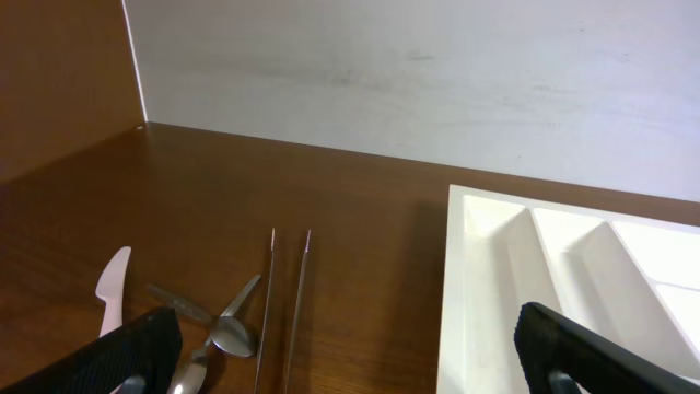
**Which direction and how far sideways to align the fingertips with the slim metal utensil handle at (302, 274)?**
left 1.9 in

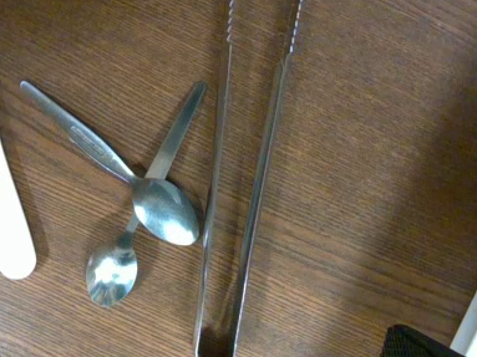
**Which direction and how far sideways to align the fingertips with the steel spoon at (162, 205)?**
left 0.6 in

